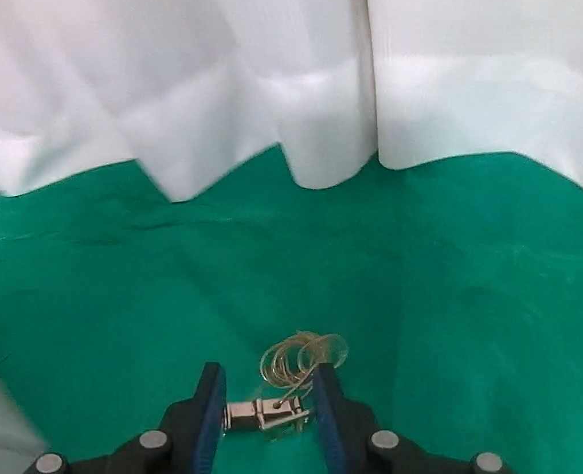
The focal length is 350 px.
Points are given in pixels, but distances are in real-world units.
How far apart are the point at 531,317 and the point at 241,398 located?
7.67 inches

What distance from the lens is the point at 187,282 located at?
26.4cm

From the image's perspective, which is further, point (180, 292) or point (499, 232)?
point (180, 292)

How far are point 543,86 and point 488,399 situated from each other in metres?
0.203

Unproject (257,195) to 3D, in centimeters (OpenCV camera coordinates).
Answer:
(-2.8, -3.6, 29.7)

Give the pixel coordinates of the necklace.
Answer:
(286, 383)

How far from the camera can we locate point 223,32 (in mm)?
222

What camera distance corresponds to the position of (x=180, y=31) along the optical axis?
21.3 cm

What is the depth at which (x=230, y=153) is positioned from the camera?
0.966ft

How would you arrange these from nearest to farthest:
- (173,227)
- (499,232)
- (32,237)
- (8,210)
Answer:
1. (499,232)
2. (173,227)
3. (32,237)
4. (8,210)

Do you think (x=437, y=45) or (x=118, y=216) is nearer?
(x=437, y=45)

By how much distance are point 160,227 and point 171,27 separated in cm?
17.5

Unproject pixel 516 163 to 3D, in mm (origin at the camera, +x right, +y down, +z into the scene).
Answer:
(189, -67, 249)

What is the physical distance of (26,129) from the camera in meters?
0.318

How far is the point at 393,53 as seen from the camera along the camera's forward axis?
0.191 metres

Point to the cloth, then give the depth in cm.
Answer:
(502, 341), 18.2 cm

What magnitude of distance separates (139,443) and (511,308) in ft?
0.714

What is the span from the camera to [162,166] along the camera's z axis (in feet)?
0.919

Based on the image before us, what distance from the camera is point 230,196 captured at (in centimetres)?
30.4
